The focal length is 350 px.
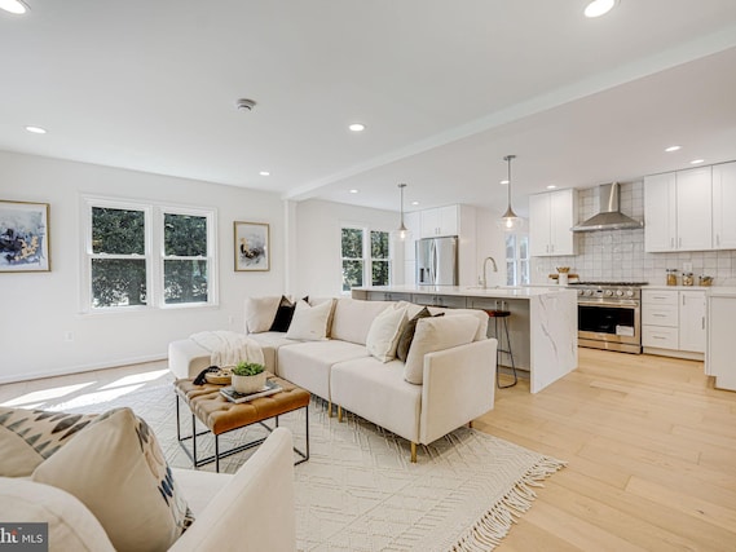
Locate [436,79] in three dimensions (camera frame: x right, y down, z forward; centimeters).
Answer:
(48, -137, 243)

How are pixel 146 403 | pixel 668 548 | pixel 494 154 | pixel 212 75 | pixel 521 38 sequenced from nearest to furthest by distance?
pixel 668 548 → pixel 521 38 → pixel 212 75 → pixel 146 403 → pixel 494 154

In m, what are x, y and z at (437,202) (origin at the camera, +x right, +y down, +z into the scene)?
(1.35, -1.41, 6.69)

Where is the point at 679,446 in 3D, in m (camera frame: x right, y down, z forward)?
(2.10, 1.15, 2.32)

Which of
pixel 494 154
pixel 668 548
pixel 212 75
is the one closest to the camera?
pixel 668 548

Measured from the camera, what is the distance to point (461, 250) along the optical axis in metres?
6.82

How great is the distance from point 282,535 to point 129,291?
182 inches

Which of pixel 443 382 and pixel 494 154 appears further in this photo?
pixel 494 154

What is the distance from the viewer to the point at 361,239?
7.36m

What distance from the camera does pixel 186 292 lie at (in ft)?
16.7

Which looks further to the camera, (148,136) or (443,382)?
(148,136)

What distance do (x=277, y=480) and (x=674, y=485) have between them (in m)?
2.23

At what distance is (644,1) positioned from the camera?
1723 millimetres

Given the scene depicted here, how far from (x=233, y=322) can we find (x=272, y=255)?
4.10 ft

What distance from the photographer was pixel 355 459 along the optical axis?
2232 millimetres

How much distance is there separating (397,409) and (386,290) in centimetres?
261

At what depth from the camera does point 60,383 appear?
3829 millimetres

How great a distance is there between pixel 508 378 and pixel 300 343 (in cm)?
229

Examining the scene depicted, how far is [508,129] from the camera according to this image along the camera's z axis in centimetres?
298

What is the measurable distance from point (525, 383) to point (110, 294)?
5.07 meters

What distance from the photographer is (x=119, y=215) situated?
4.56 metres

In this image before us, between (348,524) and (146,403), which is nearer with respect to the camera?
(348,524)

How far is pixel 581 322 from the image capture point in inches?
204
